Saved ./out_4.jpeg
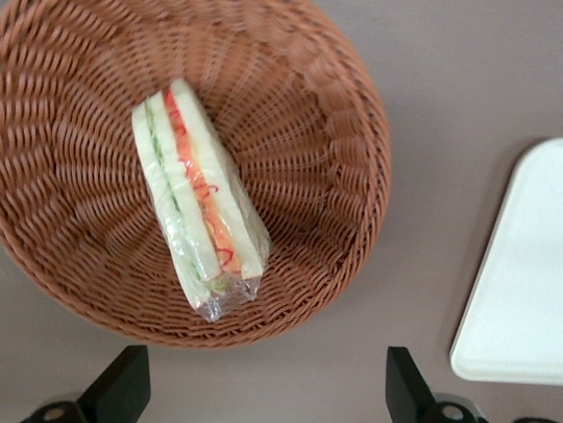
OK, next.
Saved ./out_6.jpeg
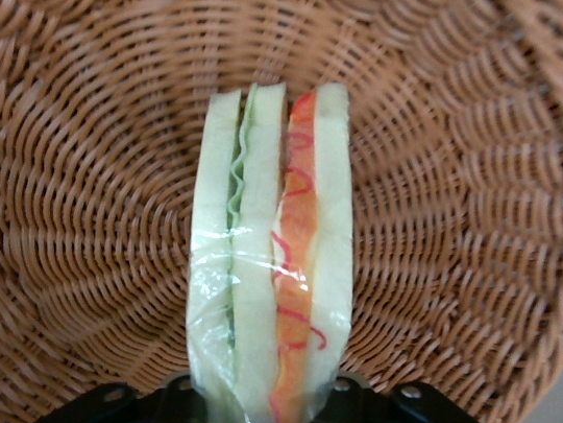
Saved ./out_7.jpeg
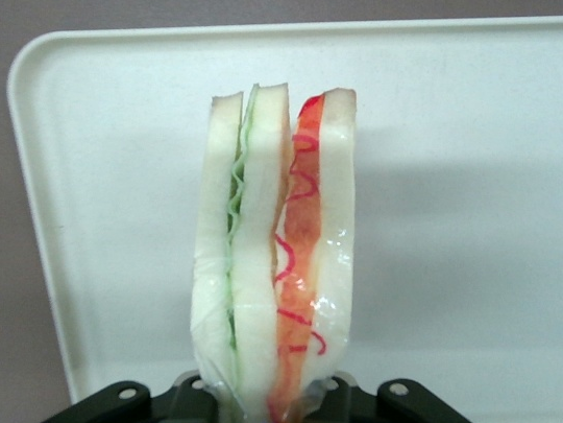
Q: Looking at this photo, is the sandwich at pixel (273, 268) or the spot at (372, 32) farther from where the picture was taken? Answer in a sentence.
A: Out of the sandwich at pixel (273, 268) and the spot at (372, 32), the one further from the camera is the spot at (372, 32).
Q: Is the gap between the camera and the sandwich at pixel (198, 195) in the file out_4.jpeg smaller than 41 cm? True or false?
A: True.
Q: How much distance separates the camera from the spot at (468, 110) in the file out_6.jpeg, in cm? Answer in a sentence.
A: As far as I can tell, the spot at (468, 110) in the file out_6.jpeg is 16.0 cm from the camera.
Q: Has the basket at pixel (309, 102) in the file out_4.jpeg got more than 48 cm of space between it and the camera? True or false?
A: False.
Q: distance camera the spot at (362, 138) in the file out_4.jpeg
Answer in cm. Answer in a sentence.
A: Measured from the camera, the spot at (362, 138) in the file out_4.jpeg is 28.4 cm away.
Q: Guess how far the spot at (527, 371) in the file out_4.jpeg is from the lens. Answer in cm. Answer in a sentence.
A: The estimated depth of the spot at (527, 371) in the file out_4.jpeg from the camera is 43.1 cm.
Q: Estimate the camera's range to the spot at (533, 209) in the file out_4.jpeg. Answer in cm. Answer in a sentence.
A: From where the picture was taken, the spot at (533, 209) in the file out_4.jpeg is about 35.7 cm away.
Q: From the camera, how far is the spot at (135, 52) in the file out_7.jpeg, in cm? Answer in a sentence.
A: The spot at (135, 52) in the file out_7.jpeg has a depth from the camera of 22.5 cm.
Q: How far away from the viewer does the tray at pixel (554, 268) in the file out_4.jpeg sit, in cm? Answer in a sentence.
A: Relative to the camera, the tray at pixel (554, 268) in the file out_4.jpeg sits at a depth of 38.2 cm.
